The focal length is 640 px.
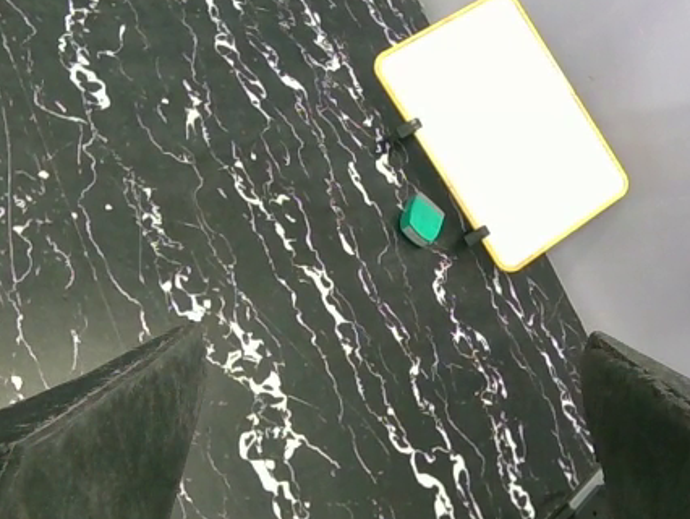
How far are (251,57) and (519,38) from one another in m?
0.327

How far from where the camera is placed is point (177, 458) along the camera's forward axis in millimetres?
134

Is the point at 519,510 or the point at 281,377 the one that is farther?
the point at 519,510

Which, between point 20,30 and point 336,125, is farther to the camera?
point 336,125

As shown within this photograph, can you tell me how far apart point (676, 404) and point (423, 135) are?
2.177 ft

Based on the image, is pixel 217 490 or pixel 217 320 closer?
pixel 217 490

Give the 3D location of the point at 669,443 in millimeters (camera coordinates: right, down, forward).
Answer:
(50, 29, 94)

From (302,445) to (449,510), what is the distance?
0.164 metres

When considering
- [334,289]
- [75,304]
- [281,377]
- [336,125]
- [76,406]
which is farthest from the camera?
[336,125]

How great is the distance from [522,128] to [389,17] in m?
0.255

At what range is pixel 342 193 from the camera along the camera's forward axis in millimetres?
659

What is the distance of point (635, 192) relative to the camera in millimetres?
817

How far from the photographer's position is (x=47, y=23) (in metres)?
0.531

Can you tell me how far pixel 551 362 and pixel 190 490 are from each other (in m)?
0.478

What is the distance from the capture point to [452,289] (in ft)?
2.302

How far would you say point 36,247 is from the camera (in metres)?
0.450

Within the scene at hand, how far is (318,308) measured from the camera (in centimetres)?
57.6

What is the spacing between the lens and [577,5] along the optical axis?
828mm

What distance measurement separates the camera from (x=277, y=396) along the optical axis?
1.689 ft

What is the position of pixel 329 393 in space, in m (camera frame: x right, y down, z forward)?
(-0.012, 0.114, 0.545)

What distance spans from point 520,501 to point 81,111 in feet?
1.774

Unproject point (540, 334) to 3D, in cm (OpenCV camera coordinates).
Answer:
(24.1, 9.3, 76.7)

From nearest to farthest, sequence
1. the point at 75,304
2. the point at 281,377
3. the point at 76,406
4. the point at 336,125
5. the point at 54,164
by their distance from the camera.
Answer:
1. the point at 76,406
2. the point at 75,304
3. the point at 54,164
4. the point at 281,377
5. the point at 336,125
